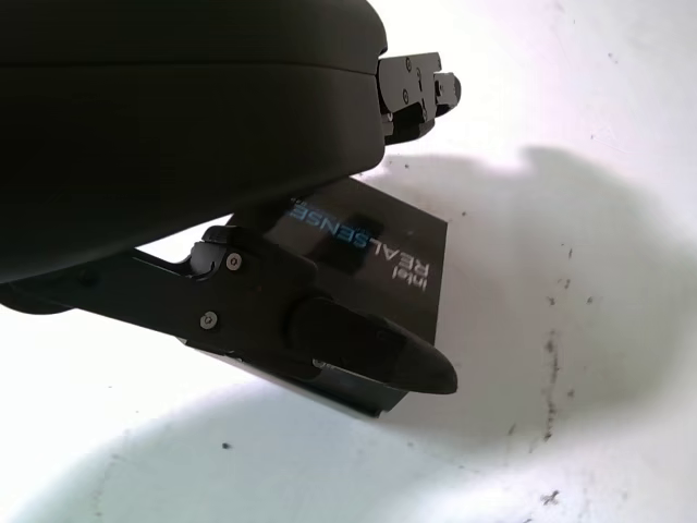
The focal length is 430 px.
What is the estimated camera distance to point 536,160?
0.301 meters

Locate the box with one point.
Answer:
(375, 256)

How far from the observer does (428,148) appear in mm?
282

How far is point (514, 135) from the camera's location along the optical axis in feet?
0.994

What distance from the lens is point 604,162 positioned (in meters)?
0.314

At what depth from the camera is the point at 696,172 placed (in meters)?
0.330

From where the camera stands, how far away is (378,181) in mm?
264

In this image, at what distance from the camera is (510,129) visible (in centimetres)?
30.4

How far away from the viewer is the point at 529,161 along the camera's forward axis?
11.78 inches
